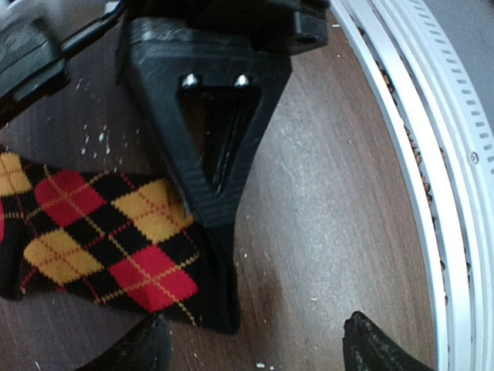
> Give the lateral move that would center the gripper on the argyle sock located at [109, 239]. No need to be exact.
8 centimetres to the left.
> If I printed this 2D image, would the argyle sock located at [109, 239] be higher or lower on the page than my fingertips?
Higher.
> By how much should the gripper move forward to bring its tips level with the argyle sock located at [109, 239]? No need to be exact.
4 centimetres.
